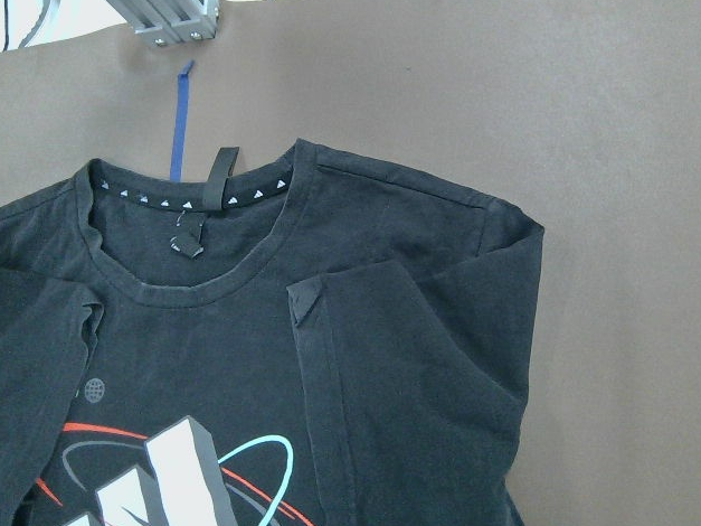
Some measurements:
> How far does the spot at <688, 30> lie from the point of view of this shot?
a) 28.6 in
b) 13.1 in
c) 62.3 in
b
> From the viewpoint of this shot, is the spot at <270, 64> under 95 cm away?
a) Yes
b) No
a
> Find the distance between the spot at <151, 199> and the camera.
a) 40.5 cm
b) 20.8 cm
a
